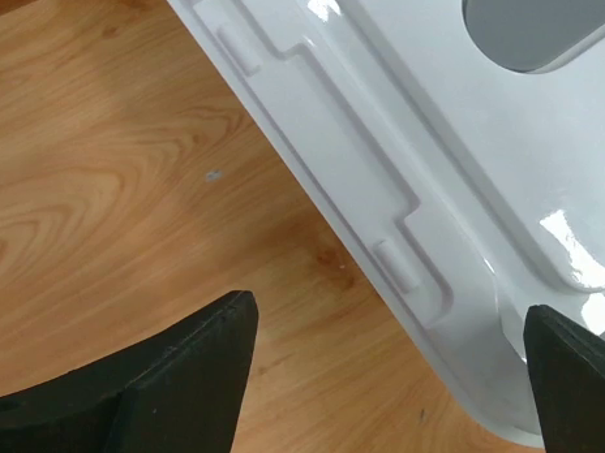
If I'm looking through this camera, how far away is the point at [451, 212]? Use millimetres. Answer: Seen from the camera, the point at [451, 212] lies at a depth of 153 millimetres.
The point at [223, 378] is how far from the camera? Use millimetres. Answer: The point at [223, 378] has a depth from the camera of 128 millimetres.
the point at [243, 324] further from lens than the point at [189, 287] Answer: nope
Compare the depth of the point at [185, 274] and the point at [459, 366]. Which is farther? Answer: For the point at [185, 274] versus the point at [459, 366], the deeper object is the point at [185, 274].
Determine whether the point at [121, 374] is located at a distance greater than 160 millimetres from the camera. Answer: nope
